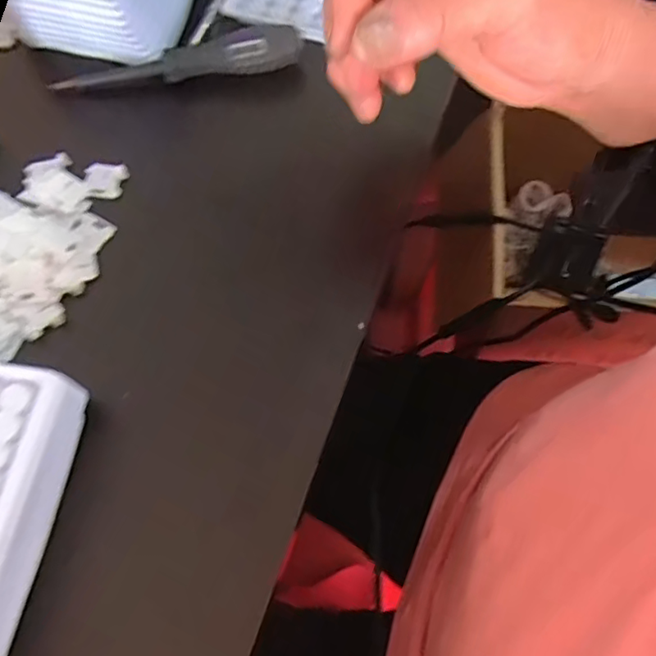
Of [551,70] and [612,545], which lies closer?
[612,545]

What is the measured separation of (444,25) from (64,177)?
20.5cm

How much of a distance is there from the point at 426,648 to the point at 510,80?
28.9cm

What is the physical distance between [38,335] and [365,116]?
0.184 m

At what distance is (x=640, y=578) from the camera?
0.192 m

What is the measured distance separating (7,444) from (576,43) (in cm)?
26.8

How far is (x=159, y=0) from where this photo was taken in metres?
0.322

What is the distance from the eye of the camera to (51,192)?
0.298 meters

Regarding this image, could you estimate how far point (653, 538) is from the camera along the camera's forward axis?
194mm

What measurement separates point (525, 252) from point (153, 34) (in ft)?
1.406

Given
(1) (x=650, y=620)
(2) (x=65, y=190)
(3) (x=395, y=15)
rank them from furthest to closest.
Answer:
(2) (x=65, y=190) → (3) (x=395, y=15) → (1) (x=650, y=620)

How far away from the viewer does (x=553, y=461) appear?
26.0cm

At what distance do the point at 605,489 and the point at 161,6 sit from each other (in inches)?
13.06

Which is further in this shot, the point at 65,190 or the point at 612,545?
the point at 65,190

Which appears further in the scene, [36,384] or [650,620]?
[36,384]

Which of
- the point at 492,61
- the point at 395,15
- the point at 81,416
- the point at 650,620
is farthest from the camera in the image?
the point at 81,416

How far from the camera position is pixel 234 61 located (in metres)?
0.323

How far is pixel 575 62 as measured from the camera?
226 mm

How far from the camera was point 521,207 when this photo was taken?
62.8cm

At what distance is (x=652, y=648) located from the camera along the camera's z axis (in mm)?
177

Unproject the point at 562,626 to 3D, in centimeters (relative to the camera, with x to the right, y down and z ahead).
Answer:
(8.7, 11.1, 21.4)

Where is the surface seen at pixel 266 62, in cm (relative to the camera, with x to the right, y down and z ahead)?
(-3.5, -14.9, 32.4)

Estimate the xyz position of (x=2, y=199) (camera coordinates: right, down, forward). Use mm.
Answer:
(-171, -68, 303)
